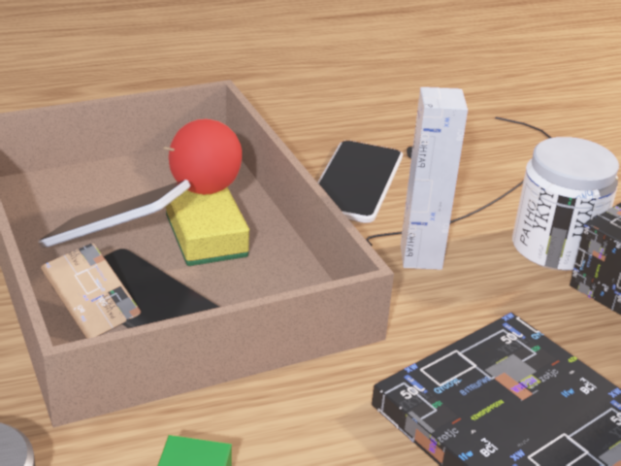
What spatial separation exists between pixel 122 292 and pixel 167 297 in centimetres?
4.1

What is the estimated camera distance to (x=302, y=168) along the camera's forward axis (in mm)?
993

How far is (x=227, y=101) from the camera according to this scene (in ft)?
3.767

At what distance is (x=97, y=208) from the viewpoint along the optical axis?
3.425ft

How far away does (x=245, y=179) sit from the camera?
1.108 meters

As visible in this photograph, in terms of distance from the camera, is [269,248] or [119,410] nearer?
[119,410]

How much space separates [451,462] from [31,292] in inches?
14.26

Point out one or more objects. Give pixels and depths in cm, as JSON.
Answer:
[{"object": "jar", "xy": [562, 199], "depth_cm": 95.0}, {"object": "phone", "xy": [360, 178], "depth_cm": 111.3}]

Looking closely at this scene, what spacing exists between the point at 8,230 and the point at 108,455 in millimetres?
235

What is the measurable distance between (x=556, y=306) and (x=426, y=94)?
0.788ft

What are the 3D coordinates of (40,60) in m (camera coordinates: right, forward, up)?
(-0.365, 1.338, 0.233)

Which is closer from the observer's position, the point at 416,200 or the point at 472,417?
the point at 472,417

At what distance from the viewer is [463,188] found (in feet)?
3.681

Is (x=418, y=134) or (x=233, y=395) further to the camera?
(x=418, y=134)

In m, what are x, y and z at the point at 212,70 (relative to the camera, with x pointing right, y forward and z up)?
(-0.132, 1.342, 0.220)

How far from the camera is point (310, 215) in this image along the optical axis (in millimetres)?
982

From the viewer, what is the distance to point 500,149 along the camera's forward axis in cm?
120.1

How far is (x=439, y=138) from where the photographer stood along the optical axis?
2.973 ft
